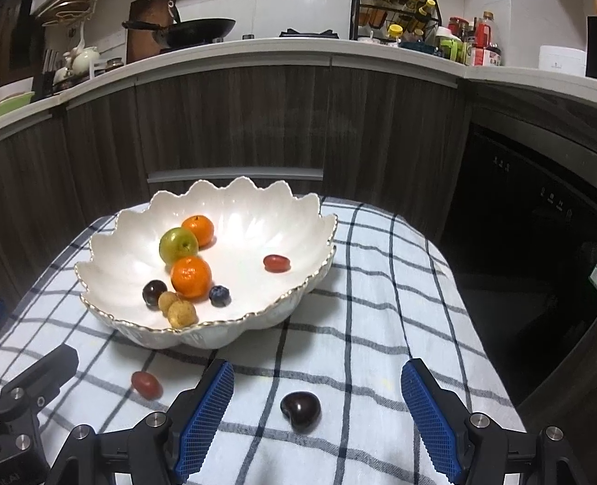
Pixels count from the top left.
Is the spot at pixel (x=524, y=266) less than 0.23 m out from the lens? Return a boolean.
false
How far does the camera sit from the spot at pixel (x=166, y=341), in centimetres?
~18.6 cm
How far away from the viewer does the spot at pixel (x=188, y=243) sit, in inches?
~12.2 in
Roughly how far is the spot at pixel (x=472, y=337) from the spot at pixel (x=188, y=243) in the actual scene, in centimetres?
~31.8 cm
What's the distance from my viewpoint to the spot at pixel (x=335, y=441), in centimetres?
~15.9 cm
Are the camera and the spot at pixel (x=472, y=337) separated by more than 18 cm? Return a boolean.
true
